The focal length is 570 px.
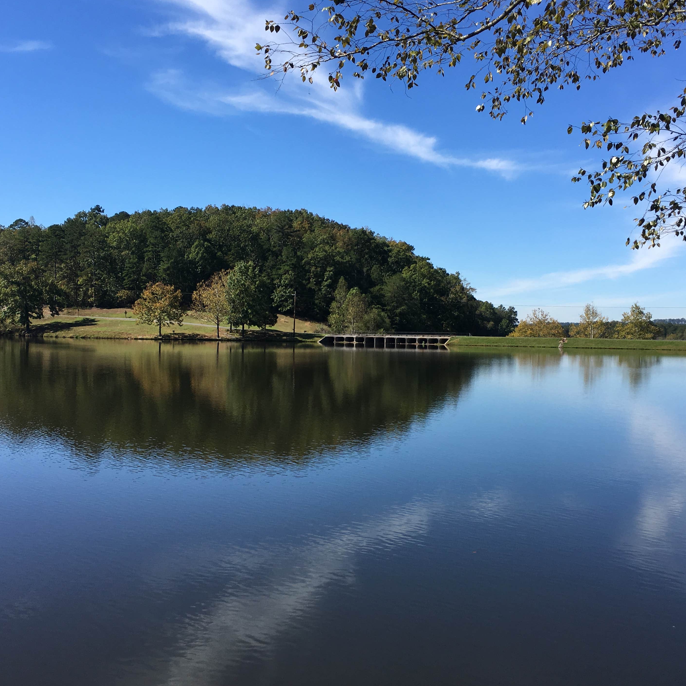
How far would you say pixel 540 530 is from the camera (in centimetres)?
930

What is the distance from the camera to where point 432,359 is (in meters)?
61.1

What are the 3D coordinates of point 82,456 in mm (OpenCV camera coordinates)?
(-6060, 2638, 13219)

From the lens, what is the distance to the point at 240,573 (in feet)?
23.8

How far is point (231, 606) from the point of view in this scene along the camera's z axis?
21.0ft

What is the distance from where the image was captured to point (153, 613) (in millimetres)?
6246

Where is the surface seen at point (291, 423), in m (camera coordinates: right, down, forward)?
(-1.63, 2.57, 18.00)

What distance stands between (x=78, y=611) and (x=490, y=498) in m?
7.40

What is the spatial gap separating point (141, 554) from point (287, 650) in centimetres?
316

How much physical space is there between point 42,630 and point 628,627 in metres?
6.30

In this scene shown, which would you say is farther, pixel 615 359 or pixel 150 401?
pixel 615 359

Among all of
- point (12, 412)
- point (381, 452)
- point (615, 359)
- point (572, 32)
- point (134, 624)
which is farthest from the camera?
point (615, 359)

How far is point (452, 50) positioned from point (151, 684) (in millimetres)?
9092

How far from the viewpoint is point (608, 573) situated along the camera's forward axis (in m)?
7.69

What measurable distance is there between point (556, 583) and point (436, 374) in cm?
3272

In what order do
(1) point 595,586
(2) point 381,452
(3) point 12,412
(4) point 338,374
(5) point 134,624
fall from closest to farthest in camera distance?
(5) point 134,624, (1) point 595,586, (2) point 381,452, (3) point 12,412, (4) point 338,374

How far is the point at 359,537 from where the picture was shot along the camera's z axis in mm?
8644

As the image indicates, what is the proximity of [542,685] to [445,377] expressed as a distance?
31837mm

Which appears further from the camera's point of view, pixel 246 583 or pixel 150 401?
pixel 150 401

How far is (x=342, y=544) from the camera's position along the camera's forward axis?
832 cm

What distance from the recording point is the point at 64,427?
1631cm

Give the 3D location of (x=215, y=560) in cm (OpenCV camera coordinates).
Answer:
(-172, 295, 767)

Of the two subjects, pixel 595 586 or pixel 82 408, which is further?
pixel 82 408
